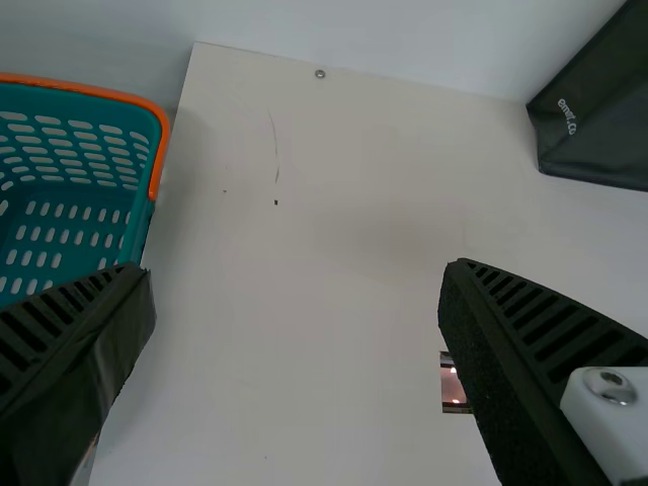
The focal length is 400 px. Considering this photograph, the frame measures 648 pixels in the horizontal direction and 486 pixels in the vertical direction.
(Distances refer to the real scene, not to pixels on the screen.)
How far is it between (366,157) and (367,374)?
257 mm

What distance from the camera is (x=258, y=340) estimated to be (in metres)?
0.385

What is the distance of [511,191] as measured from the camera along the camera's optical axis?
51.9 cm

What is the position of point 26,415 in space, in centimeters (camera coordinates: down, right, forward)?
(2.9, -4.9, 6.4)

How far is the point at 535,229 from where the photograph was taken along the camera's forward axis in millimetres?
502

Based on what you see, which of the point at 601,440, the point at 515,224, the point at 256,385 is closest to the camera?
the point at 601,440

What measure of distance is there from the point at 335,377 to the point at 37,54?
1.887 ft

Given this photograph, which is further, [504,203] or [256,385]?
[504,203]

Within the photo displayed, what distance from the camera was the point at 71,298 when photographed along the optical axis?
9.3 centimetres

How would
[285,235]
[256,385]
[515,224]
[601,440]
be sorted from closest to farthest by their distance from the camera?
[601,440], [256,385], [285,235], [515,224]

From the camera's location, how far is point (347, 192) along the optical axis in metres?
0.470

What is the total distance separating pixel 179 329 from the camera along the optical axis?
375 mm

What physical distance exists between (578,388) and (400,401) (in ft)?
1.164

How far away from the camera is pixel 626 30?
0.438 meters

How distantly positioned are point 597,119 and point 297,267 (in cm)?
40.5

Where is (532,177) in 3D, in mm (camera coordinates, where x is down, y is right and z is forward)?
(-81, 284, 536)

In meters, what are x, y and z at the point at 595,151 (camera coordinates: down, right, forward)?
(-0.112, 0.358, 0.515)

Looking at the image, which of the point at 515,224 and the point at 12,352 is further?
the point at 515,224

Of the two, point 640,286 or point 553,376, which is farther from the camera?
point 640,286

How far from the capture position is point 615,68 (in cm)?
44.8

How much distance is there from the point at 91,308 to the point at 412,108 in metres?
0.522

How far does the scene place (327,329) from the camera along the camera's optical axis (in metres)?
0.402

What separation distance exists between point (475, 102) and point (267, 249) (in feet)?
1.246
